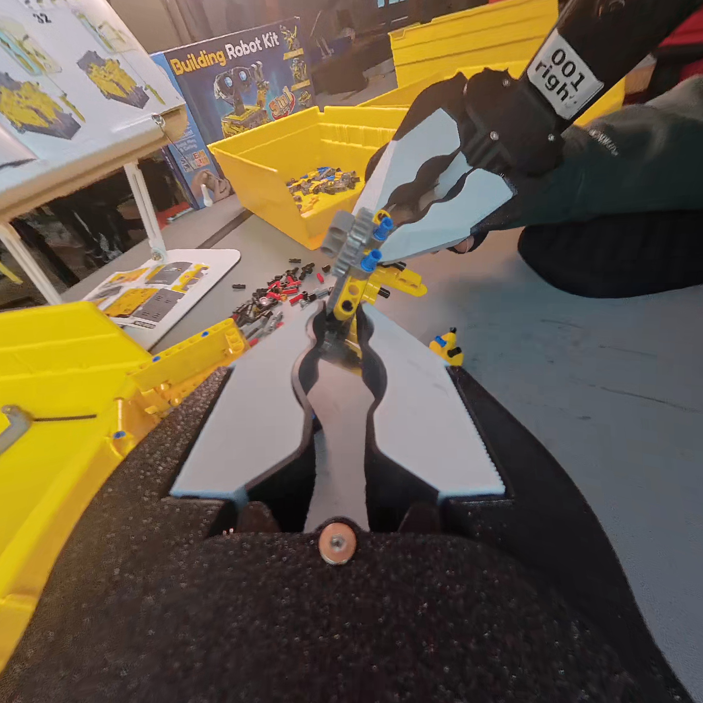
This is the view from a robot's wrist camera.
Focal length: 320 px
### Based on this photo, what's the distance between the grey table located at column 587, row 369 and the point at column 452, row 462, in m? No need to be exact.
0.20

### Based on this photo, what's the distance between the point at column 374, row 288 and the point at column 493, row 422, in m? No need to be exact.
0.09

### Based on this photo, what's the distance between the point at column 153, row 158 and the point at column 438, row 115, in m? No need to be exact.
2.31

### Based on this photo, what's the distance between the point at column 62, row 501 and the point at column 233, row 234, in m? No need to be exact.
0.42

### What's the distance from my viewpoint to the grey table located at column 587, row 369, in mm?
218

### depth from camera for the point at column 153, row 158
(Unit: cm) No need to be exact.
185

